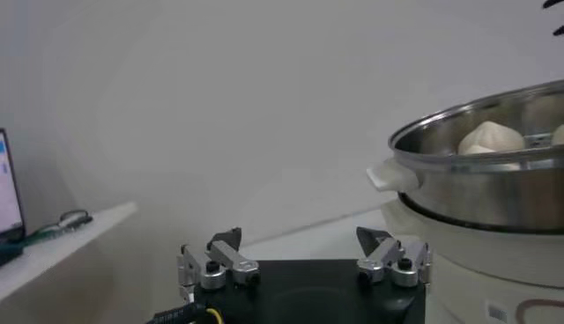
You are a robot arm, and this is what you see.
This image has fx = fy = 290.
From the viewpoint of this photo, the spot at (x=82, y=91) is 688 millimeters away.
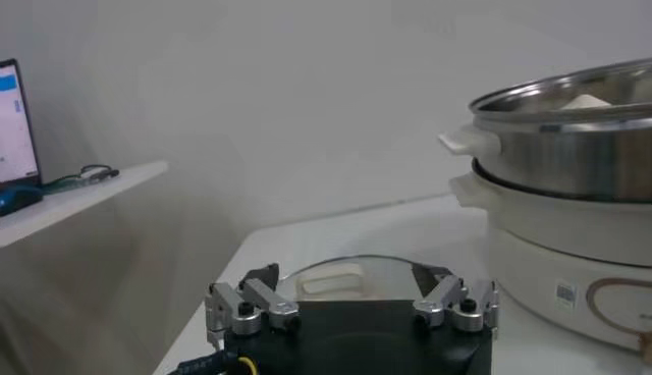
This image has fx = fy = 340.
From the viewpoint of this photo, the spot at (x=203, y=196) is 767 millimeters away.
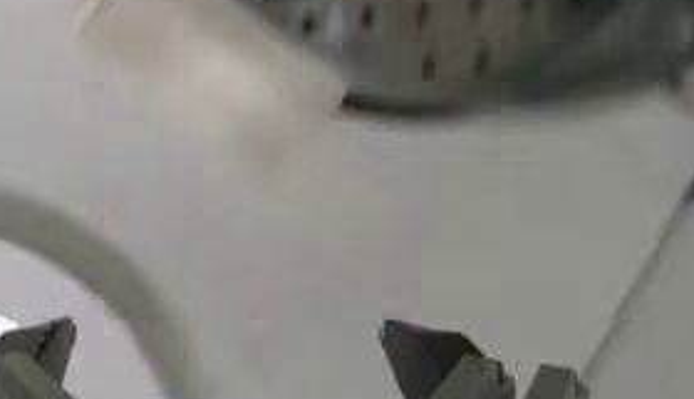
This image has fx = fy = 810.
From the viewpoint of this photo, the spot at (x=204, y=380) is 468 millimeters away.
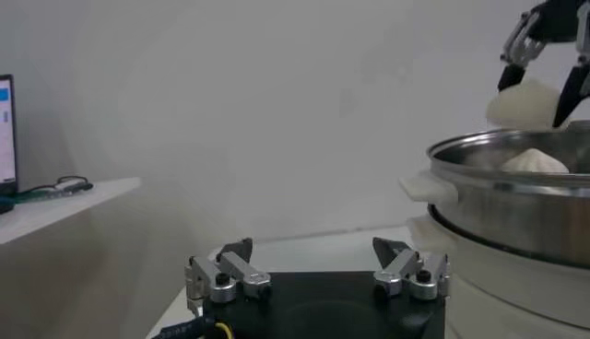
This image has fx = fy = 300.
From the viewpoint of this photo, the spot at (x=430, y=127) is 645 millimeters away.
